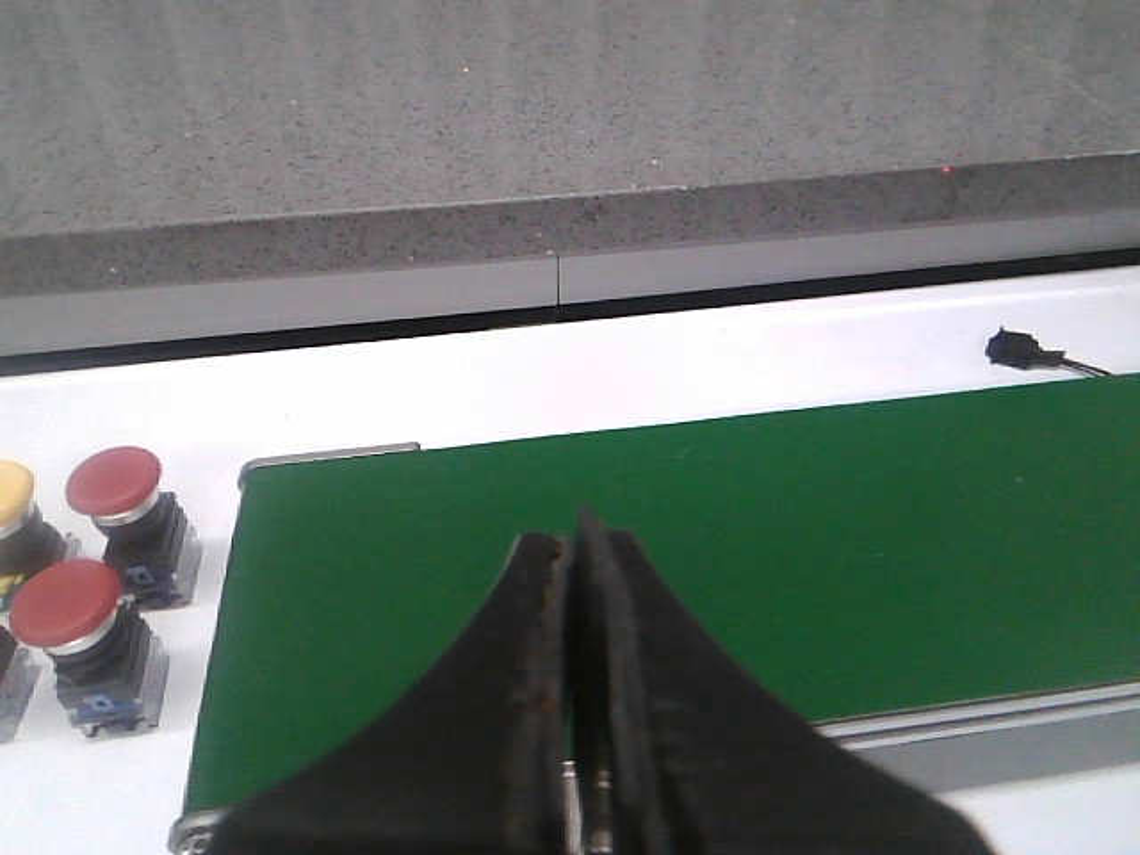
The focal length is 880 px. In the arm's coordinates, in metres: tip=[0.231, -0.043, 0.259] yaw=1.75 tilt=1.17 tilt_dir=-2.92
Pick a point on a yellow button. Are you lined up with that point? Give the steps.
Yellow button: pixel (18, 481)
Spot straight below the gripper: below the picture
Error right in the picture ≈ -0.245 m
Error up in the picture ≈ 0.186 m
Picture right, in the arm's axes = (cos(yaw), sin(yaw)) = (cos(1.75), sin(1.75)) = (-0.178, 0.984)
Picture up, in the arm's axes = (-sin(yaw), cos(yaw)) = (-0.984, -0.178)
Move = error right × picture right + error up × picture up = -0.245 × (-0.178, 0.984) + 0.186 × (-0.984, -0.178) = (-0.139, -0.274) m
New position = tip + move = (0.231, -0.043) + (-0.139, -0.274) = (0.092, -0.317) m
Length of the move = √((-0.139)² + (-0.274)²) = 0.307 m
Lined up (within 0.02 m)? 0.307 ≥ 0.02, so no
